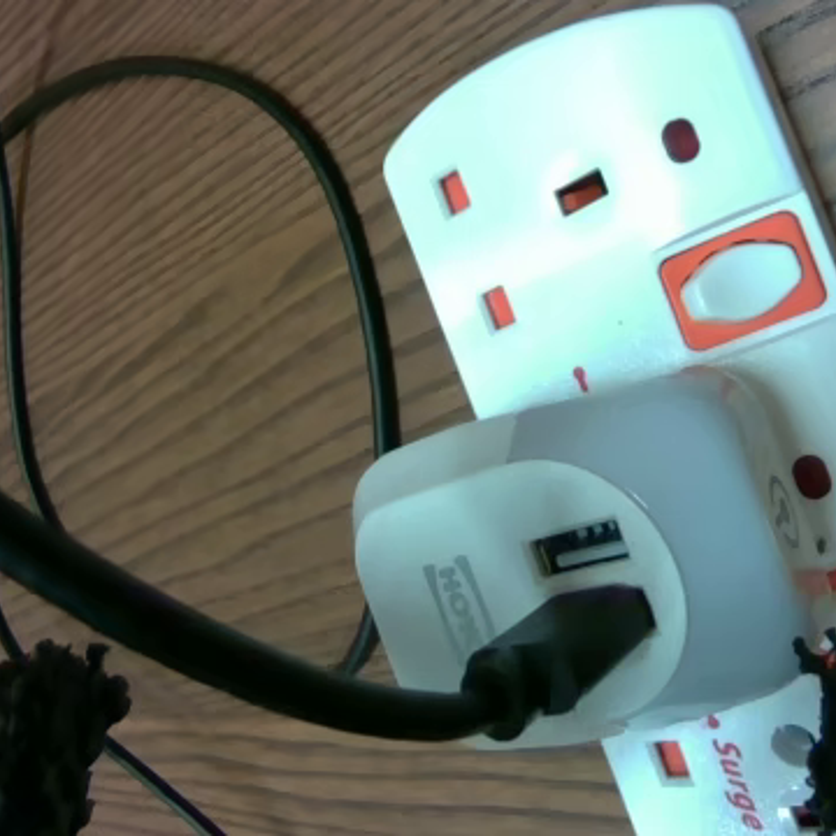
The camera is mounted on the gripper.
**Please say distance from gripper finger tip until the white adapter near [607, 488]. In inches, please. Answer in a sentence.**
The distance separating the white adapter near [607, 488] from the fingertips is 1.2 inches.

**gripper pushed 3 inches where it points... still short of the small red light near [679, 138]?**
no

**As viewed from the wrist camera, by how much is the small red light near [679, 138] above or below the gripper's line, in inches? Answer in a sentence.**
The vertical component of the small red light near [679, 138]'s offset from the gripper axis, in the wrist image, is 2.4 inches up.

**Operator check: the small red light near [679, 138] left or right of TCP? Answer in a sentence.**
Horizontally, the small red light near [679, 138] is offset from the gripper to the right.

